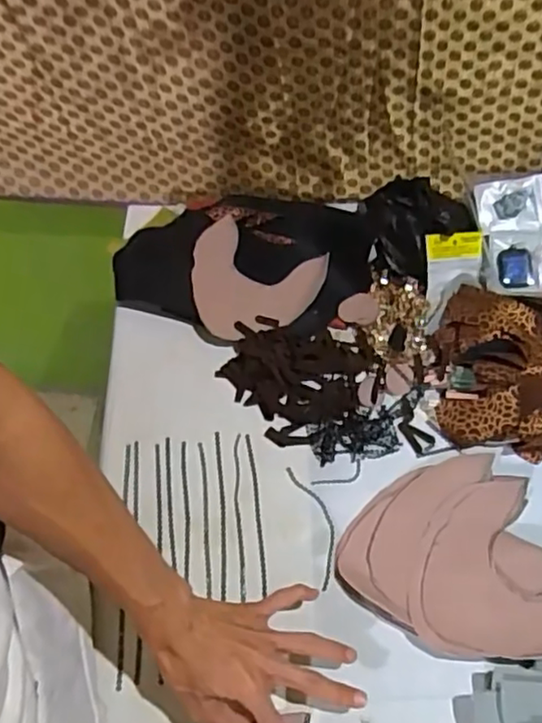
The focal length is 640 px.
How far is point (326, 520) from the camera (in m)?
0.657
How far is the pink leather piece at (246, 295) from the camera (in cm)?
78.8
